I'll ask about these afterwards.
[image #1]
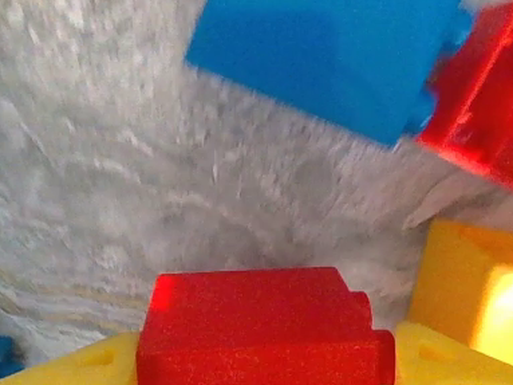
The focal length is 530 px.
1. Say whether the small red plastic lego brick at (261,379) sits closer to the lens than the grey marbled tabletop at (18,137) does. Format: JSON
{"answer": true}
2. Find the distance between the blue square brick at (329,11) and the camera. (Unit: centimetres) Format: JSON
{"answer_cm": 8.3}
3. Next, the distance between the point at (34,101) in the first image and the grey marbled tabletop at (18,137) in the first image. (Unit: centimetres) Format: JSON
{"answer_cm": 0.9}
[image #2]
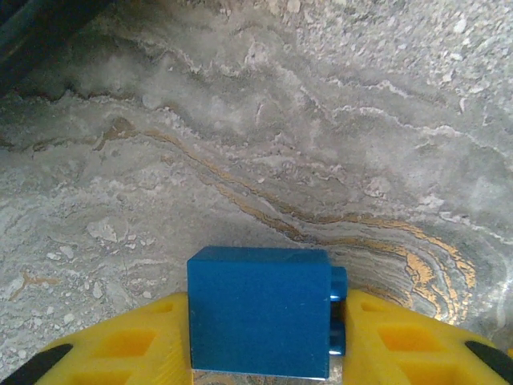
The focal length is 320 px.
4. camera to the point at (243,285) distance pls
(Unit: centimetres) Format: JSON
{"answer_cm": 8.3}
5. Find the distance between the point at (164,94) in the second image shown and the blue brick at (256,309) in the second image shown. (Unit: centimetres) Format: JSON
{"answer_cm": 6.9}
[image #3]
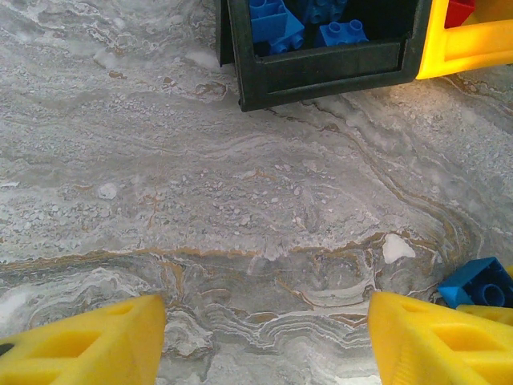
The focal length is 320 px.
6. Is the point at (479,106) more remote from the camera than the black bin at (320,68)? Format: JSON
{"answer": true}
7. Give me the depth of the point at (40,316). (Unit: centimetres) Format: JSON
{"answer_cm": 16.0}
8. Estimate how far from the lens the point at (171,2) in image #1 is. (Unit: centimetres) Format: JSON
{"answer_cm": 11.2}
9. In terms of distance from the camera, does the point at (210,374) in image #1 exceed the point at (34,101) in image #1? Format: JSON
{"answer": false}
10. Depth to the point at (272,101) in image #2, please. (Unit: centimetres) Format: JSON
{"answer_cm": 9.4}
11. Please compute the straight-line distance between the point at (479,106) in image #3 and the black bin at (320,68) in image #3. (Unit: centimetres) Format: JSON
{"answer_cm": 14.8}
